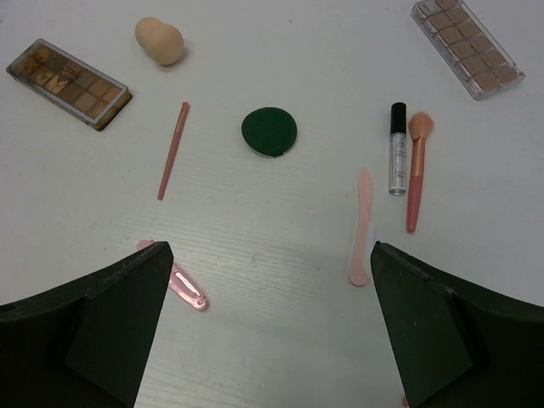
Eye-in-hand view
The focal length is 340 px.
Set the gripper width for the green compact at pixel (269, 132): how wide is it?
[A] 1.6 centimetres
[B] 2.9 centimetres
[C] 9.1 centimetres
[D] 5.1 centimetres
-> D
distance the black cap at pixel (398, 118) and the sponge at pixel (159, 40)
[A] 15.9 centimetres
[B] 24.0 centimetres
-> B
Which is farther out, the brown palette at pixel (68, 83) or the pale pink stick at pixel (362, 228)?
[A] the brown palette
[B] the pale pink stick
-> A
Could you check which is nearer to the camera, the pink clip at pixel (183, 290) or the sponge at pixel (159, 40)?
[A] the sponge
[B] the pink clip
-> B
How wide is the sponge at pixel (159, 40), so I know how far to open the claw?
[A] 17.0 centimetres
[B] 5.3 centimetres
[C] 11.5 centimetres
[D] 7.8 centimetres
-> B
